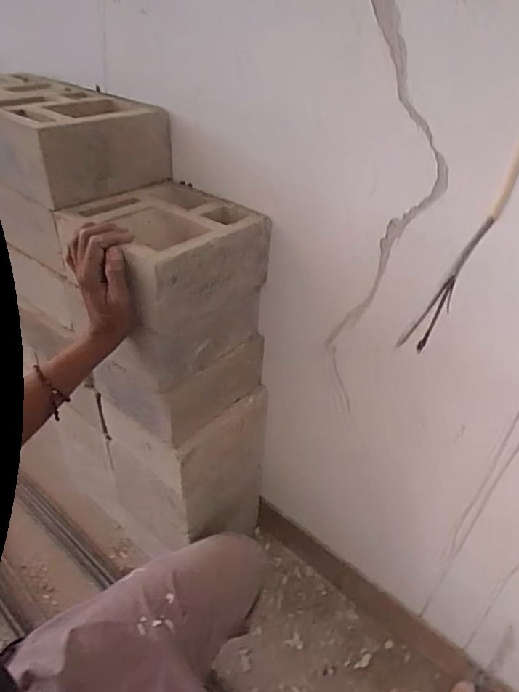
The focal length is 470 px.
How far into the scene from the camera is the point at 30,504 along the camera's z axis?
102.0cm

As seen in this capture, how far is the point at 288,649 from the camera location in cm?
84.9

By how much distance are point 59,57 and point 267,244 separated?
0.451 meters

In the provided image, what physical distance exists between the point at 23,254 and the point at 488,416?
0.681 m

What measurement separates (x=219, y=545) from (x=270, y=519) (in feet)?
0.870

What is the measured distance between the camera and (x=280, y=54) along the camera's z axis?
55.5 cm

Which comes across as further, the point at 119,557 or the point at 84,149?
the point at 119,557

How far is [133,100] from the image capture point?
0.704 metres

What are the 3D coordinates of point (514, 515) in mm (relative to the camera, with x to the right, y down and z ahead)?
(320, 213, 592)

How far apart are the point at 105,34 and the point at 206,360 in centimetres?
50.1

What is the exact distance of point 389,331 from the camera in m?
0.600

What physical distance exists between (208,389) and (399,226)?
1.147 feet

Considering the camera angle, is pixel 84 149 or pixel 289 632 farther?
pixel 289 632

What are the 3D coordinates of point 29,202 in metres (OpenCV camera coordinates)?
(-0.309, -0.193, 0.634)

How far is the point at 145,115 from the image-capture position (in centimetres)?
66.9

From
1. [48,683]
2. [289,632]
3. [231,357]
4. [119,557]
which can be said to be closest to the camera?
[48,683]

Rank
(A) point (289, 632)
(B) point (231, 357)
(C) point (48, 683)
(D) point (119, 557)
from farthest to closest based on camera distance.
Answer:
(D) point (119, 557), (A) point (289, 632), (B) point (231, 357), (C) point (48, 683)

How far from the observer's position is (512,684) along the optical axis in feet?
2.304

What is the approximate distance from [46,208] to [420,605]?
0.837m

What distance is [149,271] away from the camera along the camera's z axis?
530mm

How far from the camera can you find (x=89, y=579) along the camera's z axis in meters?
0.933

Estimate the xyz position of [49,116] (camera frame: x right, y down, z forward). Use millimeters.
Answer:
(-260, -284, 584)

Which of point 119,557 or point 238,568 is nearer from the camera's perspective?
point 238,568
